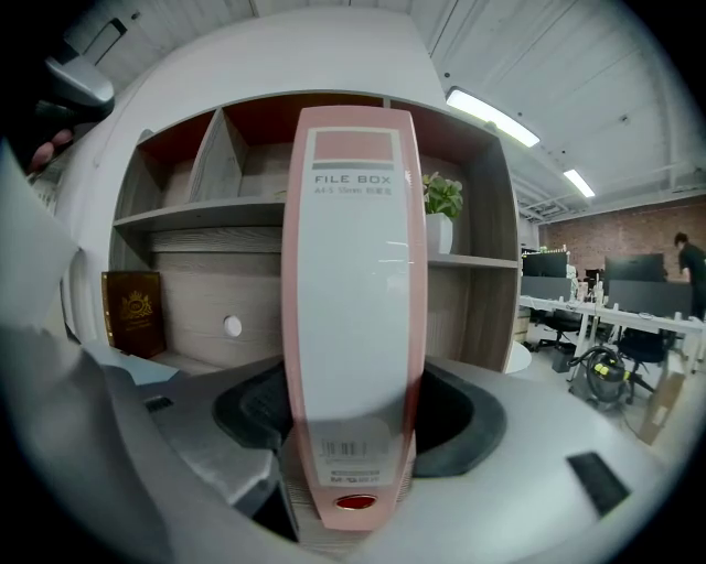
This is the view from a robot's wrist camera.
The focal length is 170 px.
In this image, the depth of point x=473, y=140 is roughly 25.6 centimeters.
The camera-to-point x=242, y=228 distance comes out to 29.9 centimeters.
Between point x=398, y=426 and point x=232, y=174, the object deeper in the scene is point x=232, y=174.
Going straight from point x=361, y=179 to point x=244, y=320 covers 38.5 centimeters.
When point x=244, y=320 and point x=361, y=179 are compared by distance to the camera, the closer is point x=361, y=179.
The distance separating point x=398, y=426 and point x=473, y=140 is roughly 47.8 centimeters.
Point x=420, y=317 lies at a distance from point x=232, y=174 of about 42.6 centimeters.
